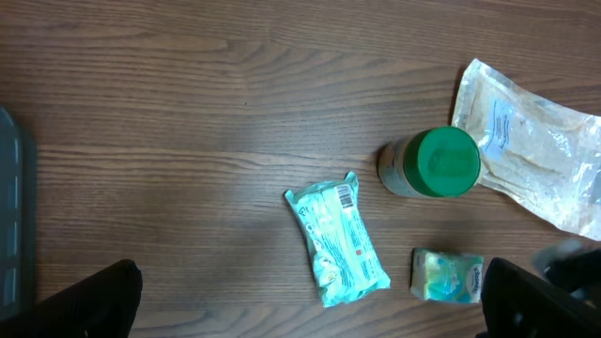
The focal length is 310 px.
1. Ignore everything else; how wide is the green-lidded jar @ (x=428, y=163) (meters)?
Approximately 0.061 meters.
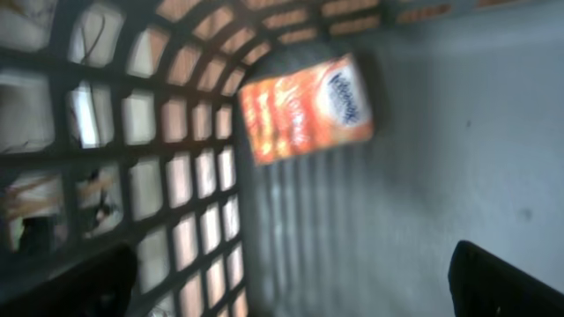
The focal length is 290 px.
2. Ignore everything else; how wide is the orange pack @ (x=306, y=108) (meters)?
Approximately 0.047 meters.
